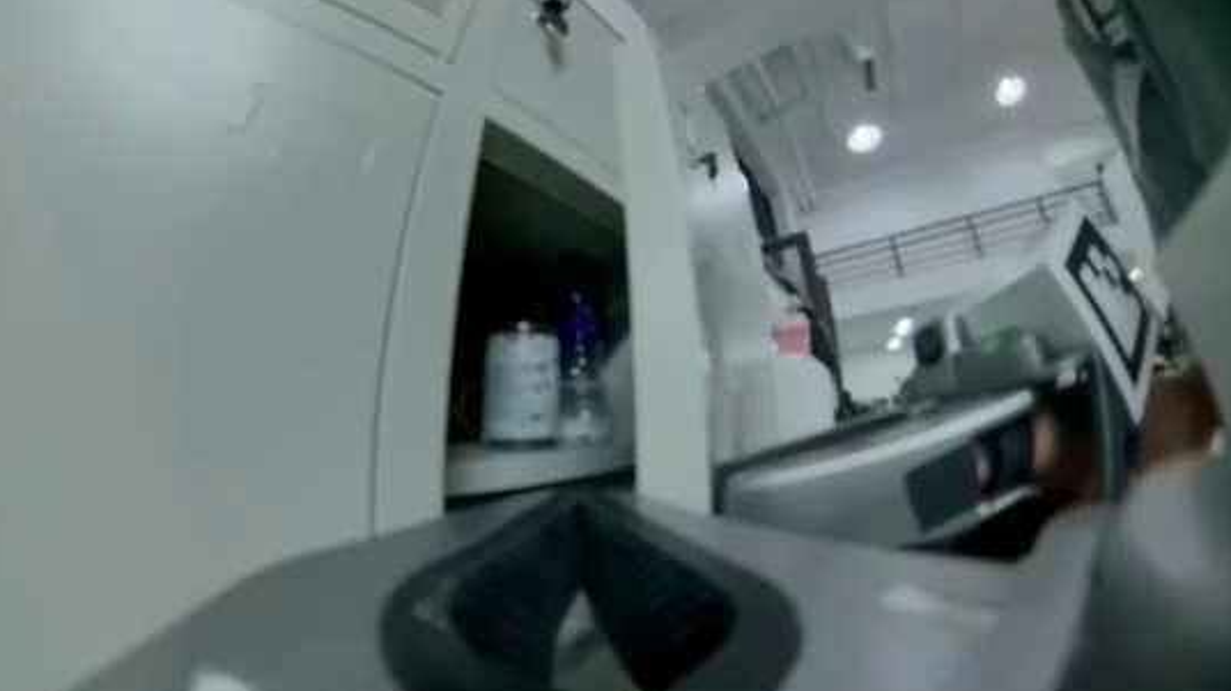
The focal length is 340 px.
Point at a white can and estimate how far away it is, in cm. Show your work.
Pixel: (522, 356)
Edges: (485, 384), (559, 384)
Apparent size = 559 − 485 = 74 px
Physical size ≈ 6.5 cm
Distance from the camera = focal length × physical size / apparent size = 340 × 6.5 / 74 = 29.9 cm
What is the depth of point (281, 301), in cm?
10.2
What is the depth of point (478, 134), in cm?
18.9
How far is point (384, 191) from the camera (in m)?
0.141
